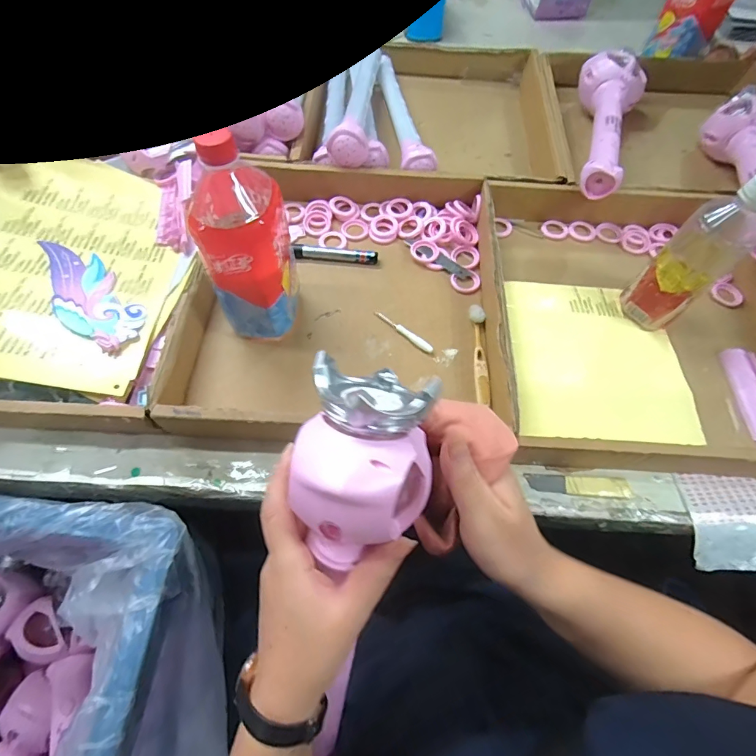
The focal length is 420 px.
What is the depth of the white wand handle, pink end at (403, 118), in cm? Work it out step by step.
Edges: (381, 55), (435, 170)
Real size parallel to the image plane ≈ 20.1 cm
Size in pixels = √((435 − 381)² + (170 − 55)²) = 127 px
Depth = focal length × real size ÷ size in pixels = 420 × 20.1 ÷ 127 = 66.5 cm
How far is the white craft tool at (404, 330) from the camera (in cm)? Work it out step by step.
Edges: (375, 311), (434, 353)
Real size parallel to the image plane ≈ 8.6 cm
Size in pixels = √((434 − 375)² + (353 − 311)²) = 72 px
Depth = focal length × real size ÷ size in pixels = 420 × 8.6 ÷ 72 = 50.2 cm
